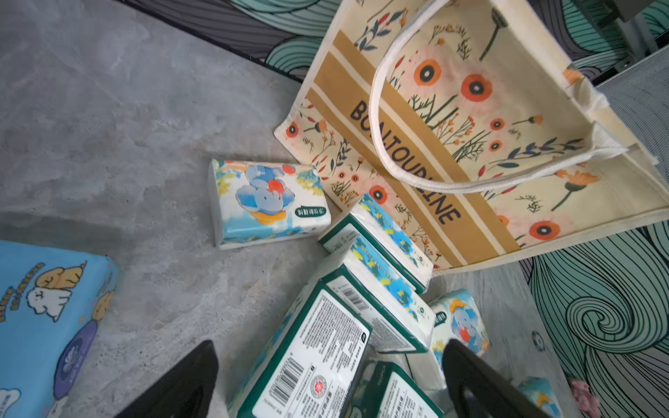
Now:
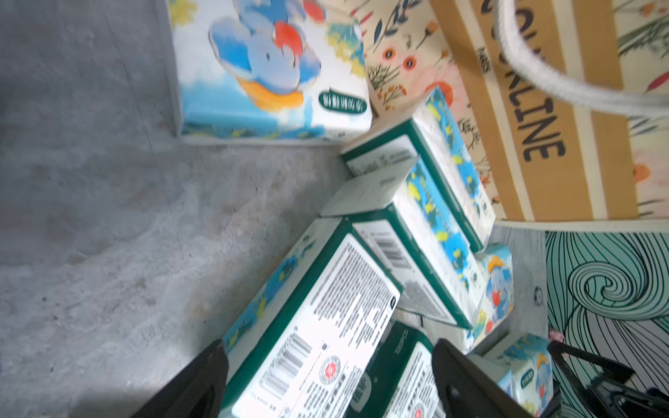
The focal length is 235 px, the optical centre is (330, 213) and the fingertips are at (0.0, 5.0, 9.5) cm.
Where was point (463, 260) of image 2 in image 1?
[407, 298]
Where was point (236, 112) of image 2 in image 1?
[249, 228]
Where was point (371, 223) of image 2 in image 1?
[335, 279]
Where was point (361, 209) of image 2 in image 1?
[328, 272]
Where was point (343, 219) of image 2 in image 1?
[319, 281]
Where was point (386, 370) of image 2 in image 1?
[371, 400]
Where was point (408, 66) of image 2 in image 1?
[354, 179]
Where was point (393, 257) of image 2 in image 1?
[356, 302]
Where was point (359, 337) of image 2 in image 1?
[339, 363]
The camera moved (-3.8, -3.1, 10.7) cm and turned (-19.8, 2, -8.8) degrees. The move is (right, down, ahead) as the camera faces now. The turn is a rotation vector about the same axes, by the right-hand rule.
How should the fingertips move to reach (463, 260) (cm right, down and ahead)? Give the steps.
Match in image 1: (407, 298)
Lens distortion: small
With the camera's turn undone = (407, 298) rotated by (19.8, -2, 8.8) degrees = (386, 222)
Parallax in x = 386 − 463 = -77 px
Pixels from centre = 386 − 330 = 56 px
Depth = (focal length × move right − pixels from centre × move ahead) / parallax = (235 × (-3.8) − 56 × 10.7) / (-77) = (-893 − 599.2) / (-77) = -1492.2 / (-77) = 19.4 cm
Right of the camera ≈ 11.0 cm
Down from the camera ≈ 3.7 cm
From the fingertips = (right, down, depth) − fingertips = (11.0, 3.7, 19.4) − (0.0, 5.0, 9.5) = (11.0, -1.3, 9.9) cm
Would the fingertips close on that exact spot? no
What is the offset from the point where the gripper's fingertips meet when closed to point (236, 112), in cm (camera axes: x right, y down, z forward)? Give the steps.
Match in image 1: (249, 228)
Lens distortion: small, but non-square pixels can throw off triangulation
Depth ≈ 13.8 cm
Right of the camera ≈ -5.5 cm
Down from the camera ≈ -5.5 cm
From the fingertips = (right, down, depth) − fingertips = (-5.5, -5.5, 13.8) − (0.0, 5.0, 9.5) = (-5.5, -10.5, 4.3) cm
Would the fingertips close on that exact spot? no
